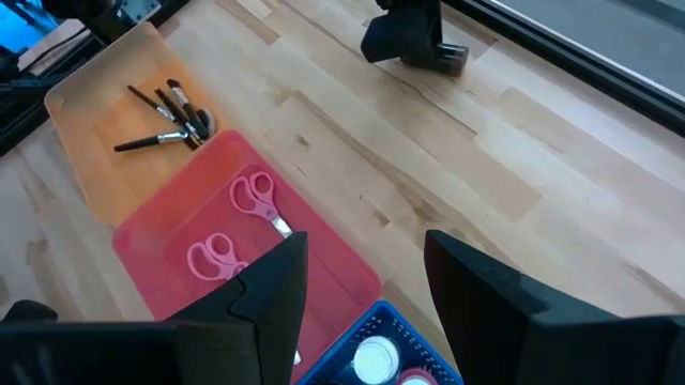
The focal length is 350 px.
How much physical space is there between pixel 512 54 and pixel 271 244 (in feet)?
1.228

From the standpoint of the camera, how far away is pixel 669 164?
0.346 m

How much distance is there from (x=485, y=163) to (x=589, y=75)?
155 mm

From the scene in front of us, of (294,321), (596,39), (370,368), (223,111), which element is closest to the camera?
(294,321)

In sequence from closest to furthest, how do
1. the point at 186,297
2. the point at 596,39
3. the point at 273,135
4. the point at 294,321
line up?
the point at 294,321, the point at 186,297, the point at 273,135, the point at 596,39

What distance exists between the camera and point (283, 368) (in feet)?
0.248

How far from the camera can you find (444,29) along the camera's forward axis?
0.463m

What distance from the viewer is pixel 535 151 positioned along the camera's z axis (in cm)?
38.0

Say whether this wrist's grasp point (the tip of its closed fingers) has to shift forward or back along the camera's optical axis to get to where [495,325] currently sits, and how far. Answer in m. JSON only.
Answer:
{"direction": "back", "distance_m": 0.040}

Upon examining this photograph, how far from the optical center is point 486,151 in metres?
0.392

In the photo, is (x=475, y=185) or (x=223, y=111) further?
(x=223, y=111)

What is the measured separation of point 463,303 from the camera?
0.082m

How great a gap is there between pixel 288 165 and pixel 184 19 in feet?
1.166

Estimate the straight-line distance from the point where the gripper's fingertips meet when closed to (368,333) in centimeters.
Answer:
21.7

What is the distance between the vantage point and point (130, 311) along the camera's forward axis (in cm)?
41.7

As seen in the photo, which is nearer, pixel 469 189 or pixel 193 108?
pixel 469 189

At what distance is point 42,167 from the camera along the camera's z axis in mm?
534

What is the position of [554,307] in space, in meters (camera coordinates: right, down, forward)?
(0.038, 0.021, 0.062)

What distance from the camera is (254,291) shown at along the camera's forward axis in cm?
6.6

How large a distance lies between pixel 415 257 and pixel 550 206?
0.485 ft

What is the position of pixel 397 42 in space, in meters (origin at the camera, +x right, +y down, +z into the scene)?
(0.053, -0.139, 0.325)

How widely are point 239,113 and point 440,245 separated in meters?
0.445

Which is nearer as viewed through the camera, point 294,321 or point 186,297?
point 294,321

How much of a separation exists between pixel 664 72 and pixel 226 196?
154.4 cm

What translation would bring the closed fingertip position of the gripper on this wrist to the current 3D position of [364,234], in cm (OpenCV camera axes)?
(1.6, 3.1, 28.0)

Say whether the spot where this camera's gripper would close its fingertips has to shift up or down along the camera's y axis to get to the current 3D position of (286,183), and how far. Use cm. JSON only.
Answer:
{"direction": "up", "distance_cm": 2.8}

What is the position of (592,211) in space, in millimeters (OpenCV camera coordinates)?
(253, 21, 347)
